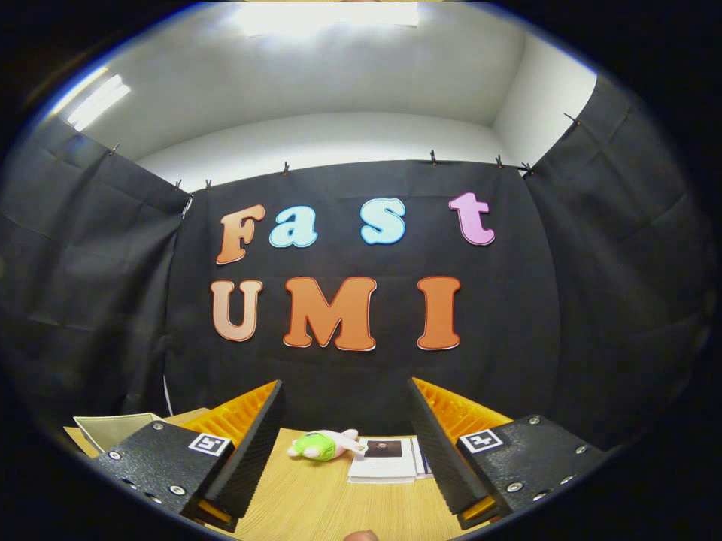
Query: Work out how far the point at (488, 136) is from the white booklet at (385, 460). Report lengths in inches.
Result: 103.3
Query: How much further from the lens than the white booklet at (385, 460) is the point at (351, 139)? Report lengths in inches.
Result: 50.2
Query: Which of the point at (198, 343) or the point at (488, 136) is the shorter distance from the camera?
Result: point at (198, 343)
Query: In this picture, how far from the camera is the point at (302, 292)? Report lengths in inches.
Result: 37.9
